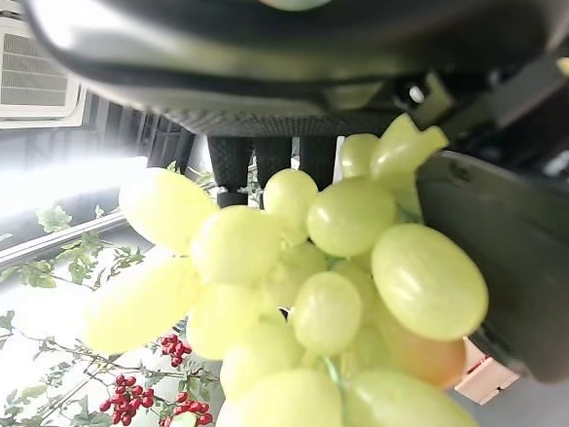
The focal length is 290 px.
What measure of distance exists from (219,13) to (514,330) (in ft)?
0.263

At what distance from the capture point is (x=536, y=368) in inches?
2.42

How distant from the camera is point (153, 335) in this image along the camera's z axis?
3.14 inches

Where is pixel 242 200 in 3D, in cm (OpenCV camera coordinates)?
(-2.0, -0.6, 14.3)

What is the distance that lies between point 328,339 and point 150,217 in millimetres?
62

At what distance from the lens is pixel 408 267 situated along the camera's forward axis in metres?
0.060

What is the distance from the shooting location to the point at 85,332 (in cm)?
7.4

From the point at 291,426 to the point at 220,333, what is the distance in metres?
0.034

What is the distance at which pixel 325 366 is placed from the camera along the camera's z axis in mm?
80

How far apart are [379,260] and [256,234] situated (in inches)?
1.34

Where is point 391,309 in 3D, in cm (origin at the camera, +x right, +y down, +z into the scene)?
(2.4, 2.1, 6.4)

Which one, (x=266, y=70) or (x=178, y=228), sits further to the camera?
(x=178, y=228)

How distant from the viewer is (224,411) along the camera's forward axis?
7.5cm

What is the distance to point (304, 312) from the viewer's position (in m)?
0.078

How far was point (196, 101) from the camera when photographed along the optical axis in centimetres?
6.0

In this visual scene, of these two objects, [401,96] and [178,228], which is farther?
[178,228]

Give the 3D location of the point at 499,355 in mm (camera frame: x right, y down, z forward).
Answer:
(52, 34, 69)

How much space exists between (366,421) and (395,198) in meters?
0.054

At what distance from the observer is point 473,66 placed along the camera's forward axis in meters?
0.049

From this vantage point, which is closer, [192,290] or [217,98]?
[217,98]

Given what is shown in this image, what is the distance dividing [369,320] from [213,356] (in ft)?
0.158
